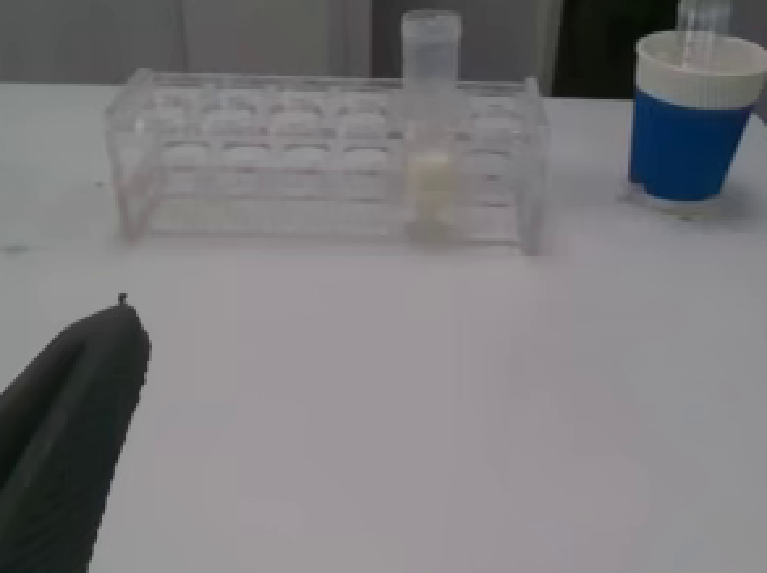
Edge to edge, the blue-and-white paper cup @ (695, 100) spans 6.3 cm.
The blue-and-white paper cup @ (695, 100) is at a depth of 48.2 cm.
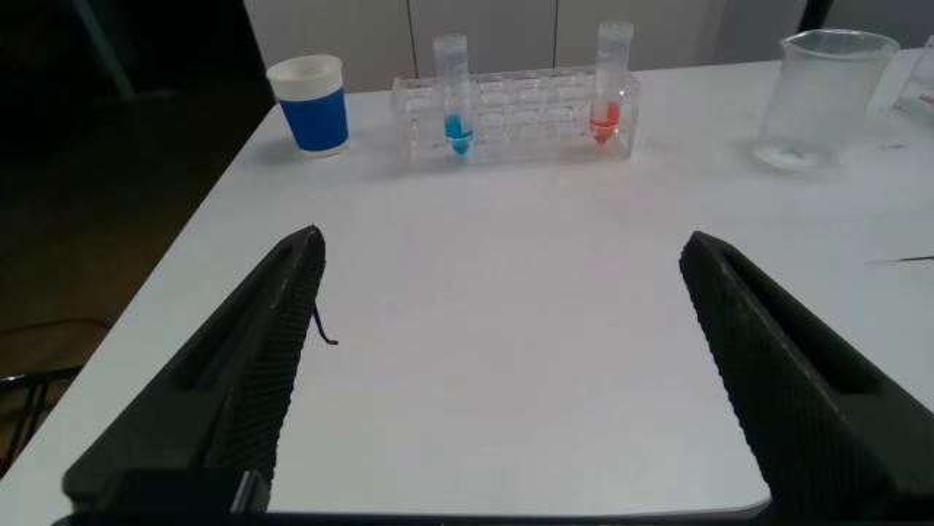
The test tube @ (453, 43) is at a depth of 44.1 cm.
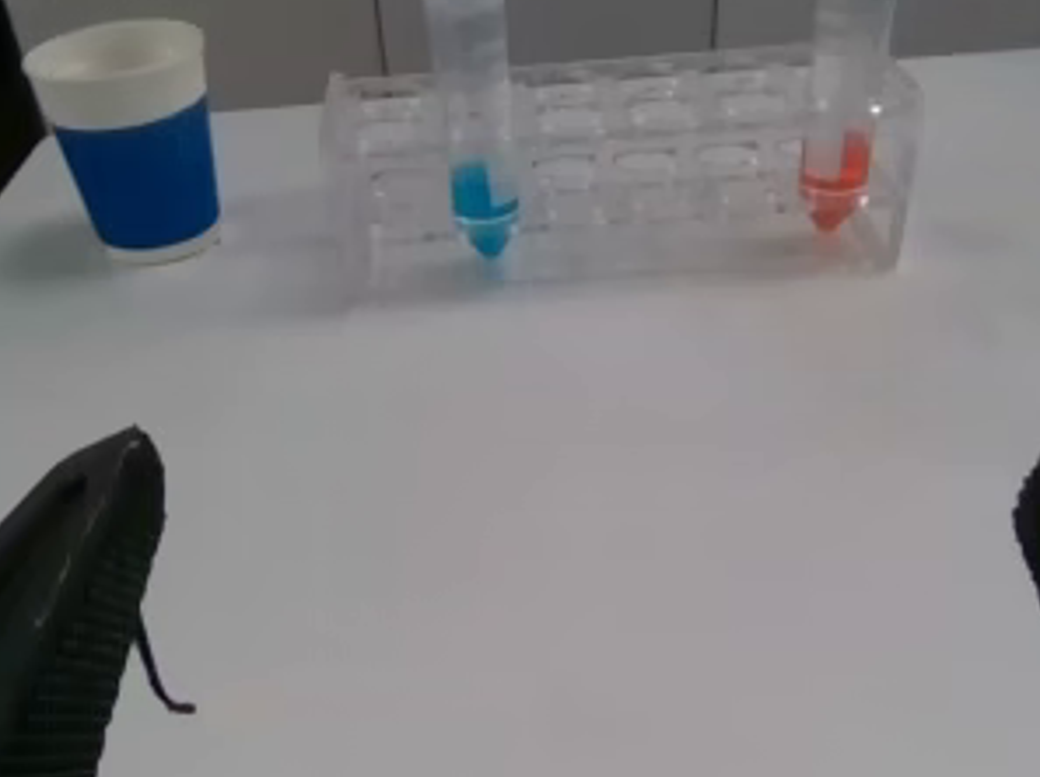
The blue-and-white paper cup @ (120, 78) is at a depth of 46.7 cm.
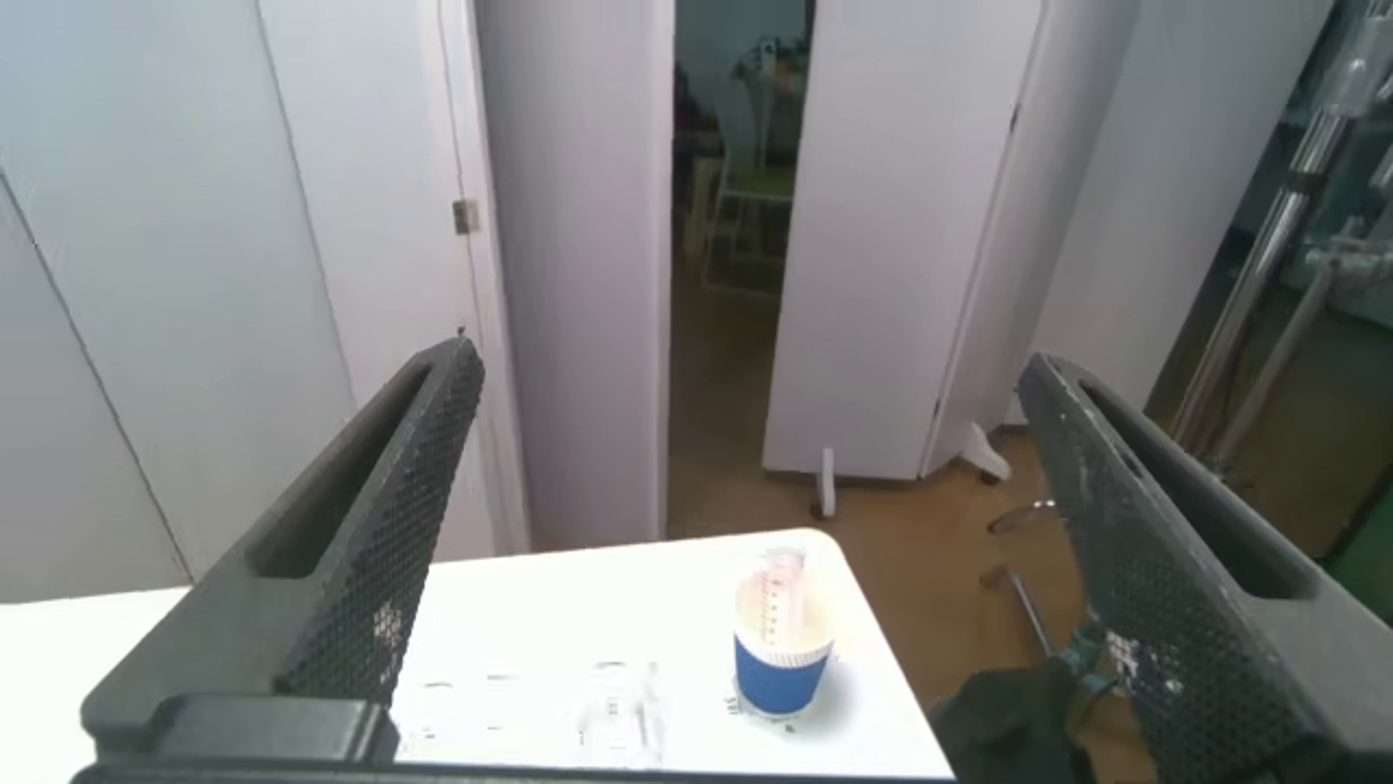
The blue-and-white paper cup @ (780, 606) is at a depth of 48.5 cm.
